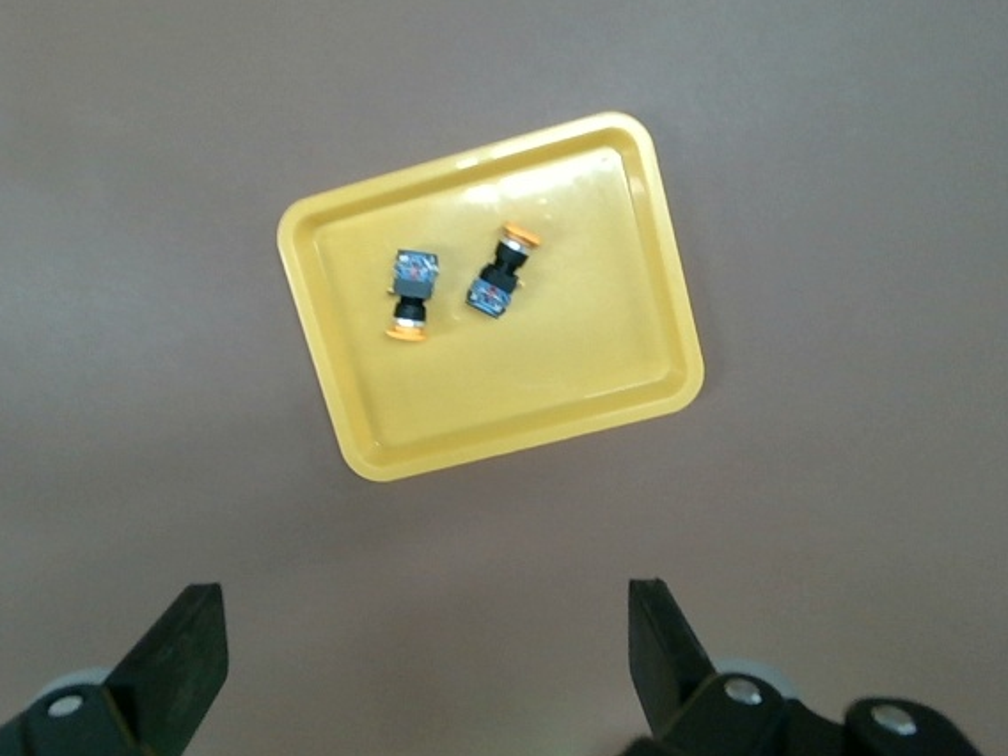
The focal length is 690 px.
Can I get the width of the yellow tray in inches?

13

